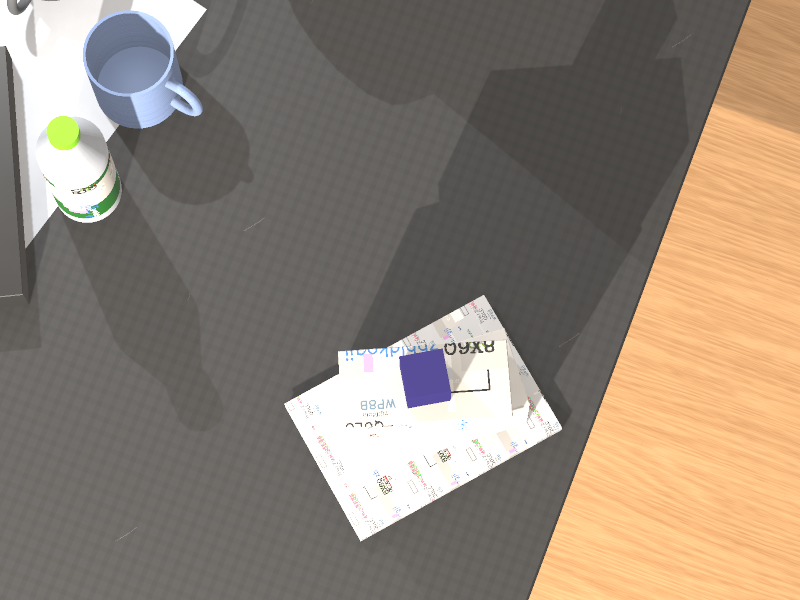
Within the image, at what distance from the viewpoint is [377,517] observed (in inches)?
98.78

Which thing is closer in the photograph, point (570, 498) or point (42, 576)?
point (42, 576)

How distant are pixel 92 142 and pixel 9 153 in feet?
0.484

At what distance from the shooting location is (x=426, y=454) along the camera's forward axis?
252.4 cm

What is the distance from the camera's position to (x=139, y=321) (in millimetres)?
2572

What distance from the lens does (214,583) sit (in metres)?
2.505

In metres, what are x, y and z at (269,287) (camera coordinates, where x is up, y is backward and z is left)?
(0.012, -2.579, 0.129)

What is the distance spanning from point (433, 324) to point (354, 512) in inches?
7.91

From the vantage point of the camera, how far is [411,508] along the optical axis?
251.1cm

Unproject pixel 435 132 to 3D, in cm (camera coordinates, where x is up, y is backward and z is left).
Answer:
(16.8, -261.8, -3.6)

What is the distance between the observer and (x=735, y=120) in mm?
3377

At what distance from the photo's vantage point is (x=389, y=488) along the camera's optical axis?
2.516m

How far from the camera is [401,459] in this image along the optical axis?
2.510m

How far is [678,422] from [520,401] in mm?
868

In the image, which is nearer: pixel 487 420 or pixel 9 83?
pixel 487 420

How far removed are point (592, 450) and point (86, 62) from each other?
1.004 metres

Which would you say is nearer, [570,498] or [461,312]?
[461,312]
